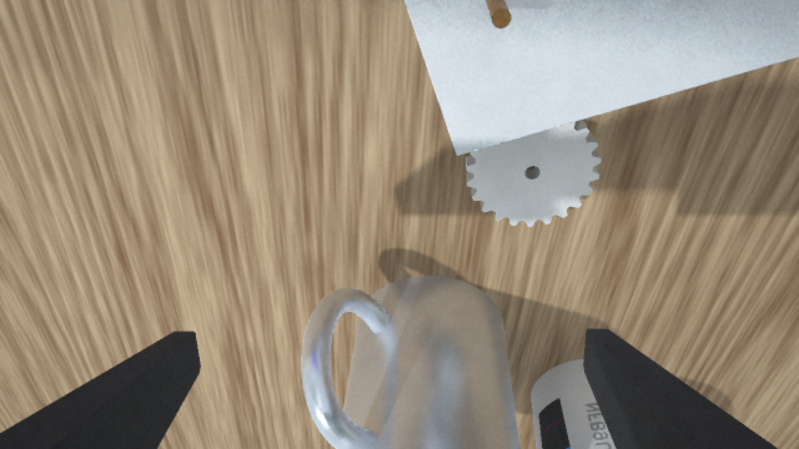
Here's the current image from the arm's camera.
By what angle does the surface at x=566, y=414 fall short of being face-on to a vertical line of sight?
87 deg
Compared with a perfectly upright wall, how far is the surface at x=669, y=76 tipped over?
90 deg
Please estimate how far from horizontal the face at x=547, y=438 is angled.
87 deg
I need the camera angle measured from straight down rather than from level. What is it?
35 deg
